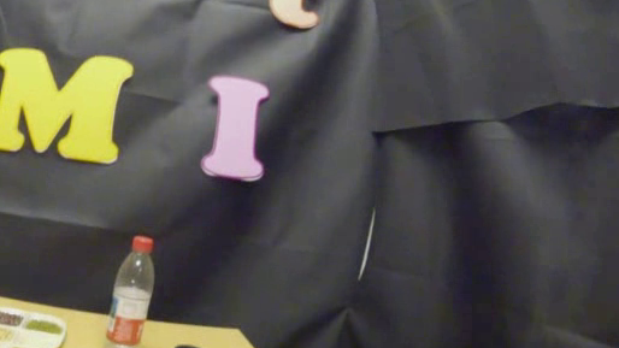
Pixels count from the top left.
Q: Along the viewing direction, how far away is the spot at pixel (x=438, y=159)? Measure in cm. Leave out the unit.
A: 90.2
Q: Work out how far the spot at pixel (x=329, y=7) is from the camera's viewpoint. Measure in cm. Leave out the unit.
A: 115.1
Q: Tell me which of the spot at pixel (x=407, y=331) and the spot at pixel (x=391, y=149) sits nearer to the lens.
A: spot at pixel (x=407, y=331)
